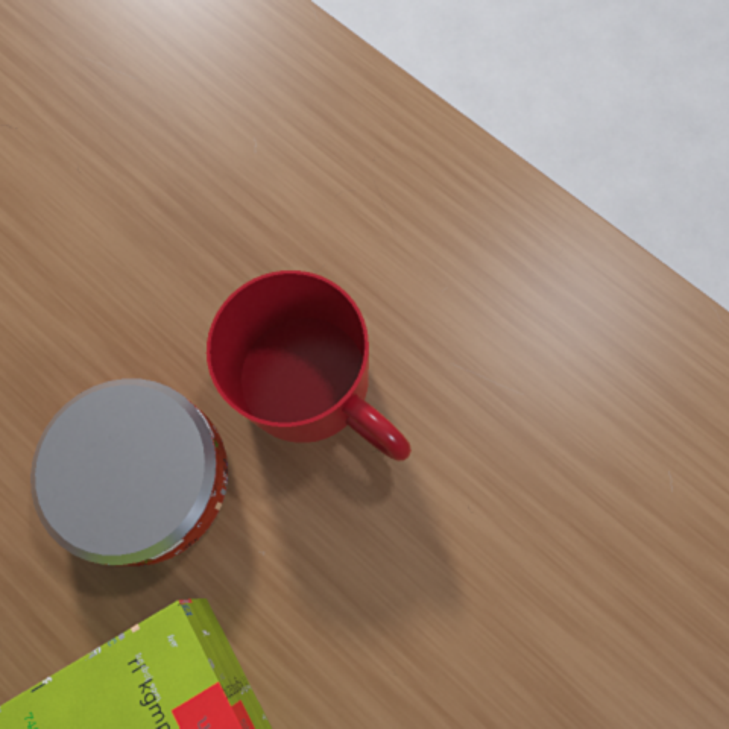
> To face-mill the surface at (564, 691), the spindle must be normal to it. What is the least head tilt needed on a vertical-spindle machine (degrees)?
0°.
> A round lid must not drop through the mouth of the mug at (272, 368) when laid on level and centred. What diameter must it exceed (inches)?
2.7 inches.
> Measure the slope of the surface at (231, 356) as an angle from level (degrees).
87°.
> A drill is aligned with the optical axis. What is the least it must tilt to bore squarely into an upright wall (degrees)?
75°.
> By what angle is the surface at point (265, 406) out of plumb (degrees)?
90°.
